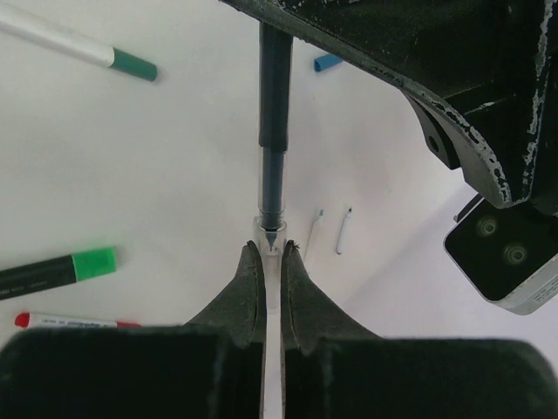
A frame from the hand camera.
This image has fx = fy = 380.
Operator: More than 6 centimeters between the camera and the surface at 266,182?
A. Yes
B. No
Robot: A.
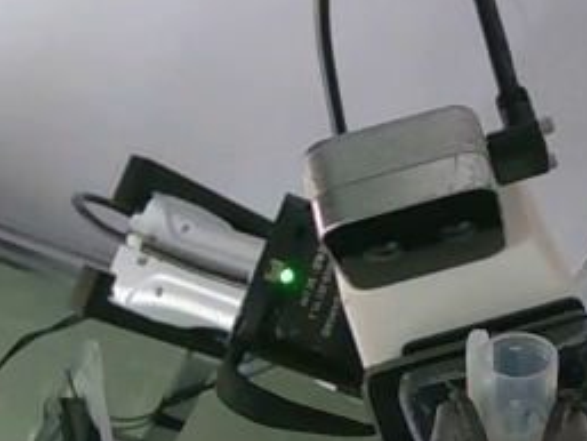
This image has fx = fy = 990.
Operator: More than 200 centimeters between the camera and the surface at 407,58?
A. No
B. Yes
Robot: A.
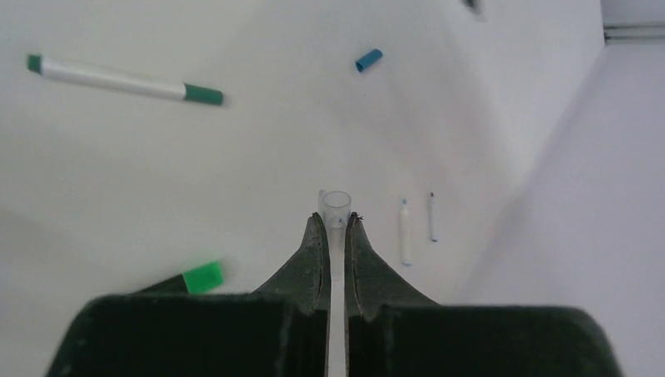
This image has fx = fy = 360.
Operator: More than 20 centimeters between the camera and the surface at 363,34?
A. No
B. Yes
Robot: B.
